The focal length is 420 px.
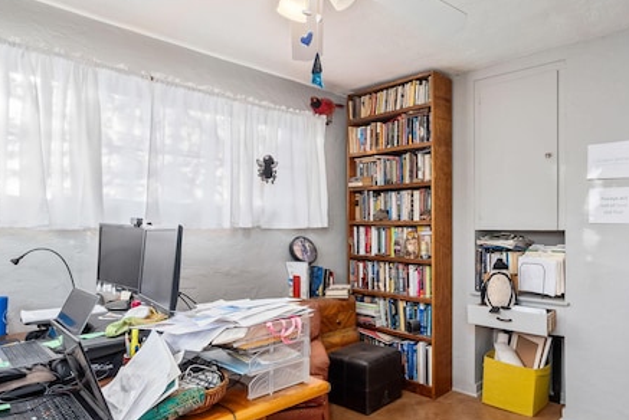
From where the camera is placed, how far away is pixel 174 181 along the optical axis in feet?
9.32

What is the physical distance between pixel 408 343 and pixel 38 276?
2.41m

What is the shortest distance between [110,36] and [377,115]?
6.21ft

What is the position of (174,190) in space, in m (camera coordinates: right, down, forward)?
(-0.86, -0.12, 2.84)

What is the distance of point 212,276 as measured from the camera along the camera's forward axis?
3.03 m

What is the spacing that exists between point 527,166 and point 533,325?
1090 mm

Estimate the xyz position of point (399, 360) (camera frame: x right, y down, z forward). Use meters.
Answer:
(0.64, 1.13, 3.06)

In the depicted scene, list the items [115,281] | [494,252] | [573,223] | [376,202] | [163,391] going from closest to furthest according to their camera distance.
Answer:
1. [163,391]
2. [115,281]
3. [573,223]
4. [494,252]
5. [376,202]

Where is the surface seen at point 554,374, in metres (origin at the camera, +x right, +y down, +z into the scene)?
(1.82, 1.25, 2.93)

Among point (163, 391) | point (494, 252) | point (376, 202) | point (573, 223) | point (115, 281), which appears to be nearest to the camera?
point (163, 391)

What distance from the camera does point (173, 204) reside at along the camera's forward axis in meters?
2.83

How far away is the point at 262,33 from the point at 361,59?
28.2 inches

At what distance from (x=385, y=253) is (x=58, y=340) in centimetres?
224

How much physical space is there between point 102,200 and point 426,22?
200 cm

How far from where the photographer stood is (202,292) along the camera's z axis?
298 cm

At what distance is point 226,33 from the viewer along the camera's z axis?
8.92 ft

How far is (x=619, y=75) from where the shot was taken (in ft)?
7.76

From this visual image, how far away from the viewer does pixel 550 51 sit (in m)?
2.66

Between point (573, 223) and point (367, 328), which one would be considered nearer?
point (573, 223)

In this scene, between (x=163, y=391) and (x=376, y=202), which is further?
(x=376, y=202)

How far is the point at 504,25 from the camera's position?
2.36 meters

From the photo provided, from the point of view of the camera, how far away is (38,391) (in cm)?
140

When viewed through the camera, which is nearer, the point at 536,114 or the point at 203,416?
the point at 203,416
